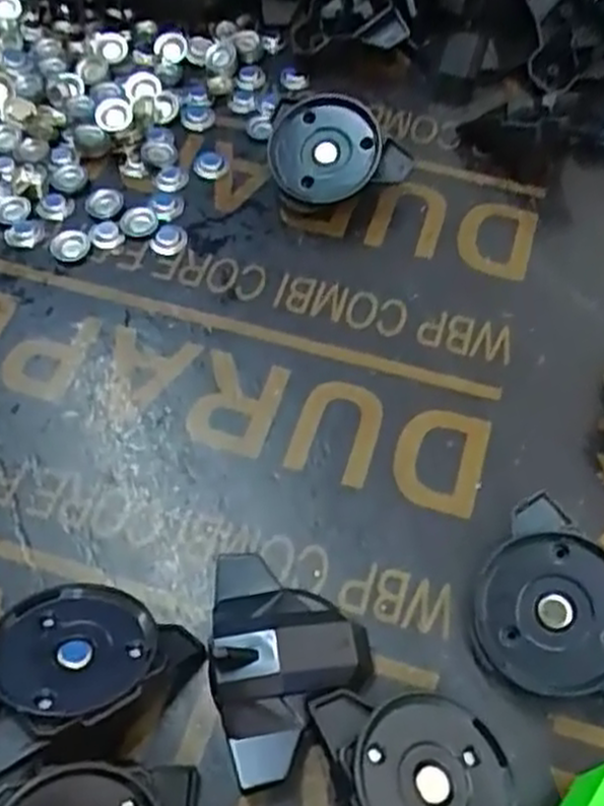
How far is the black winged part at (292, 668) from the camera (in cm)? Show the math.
Opposite edges: (250, 552), (250, 791)
Physical size: about 6.5 cm
Apparent size = 791 - 552 = 239 px
Focal length: about 780 px
Depth = focal length * physical size / apparent size = 780 * 6.5 / 239 = 21.2 cm
